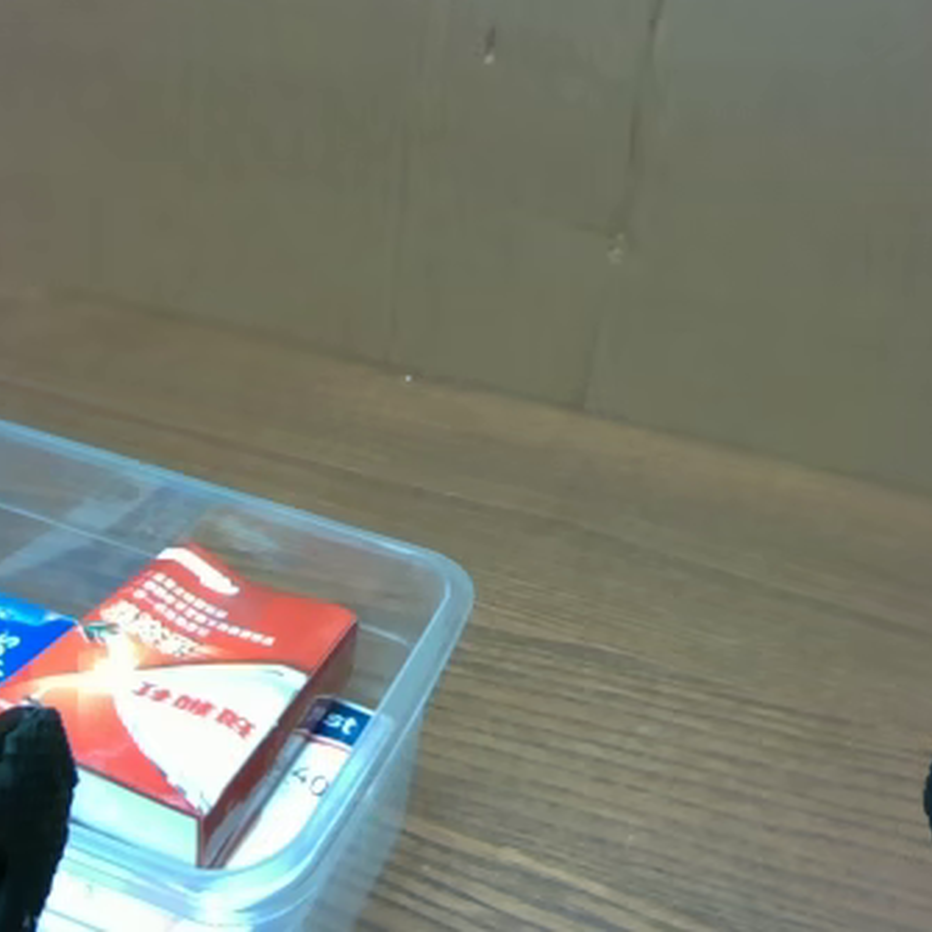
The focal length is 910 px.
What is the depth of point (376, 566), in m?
0.290
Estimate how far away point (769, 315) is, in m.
0.587
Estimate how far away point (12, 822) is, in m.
0.085
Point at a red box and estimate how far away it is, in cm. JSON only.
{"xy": [196, 669], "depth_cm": 25.6}
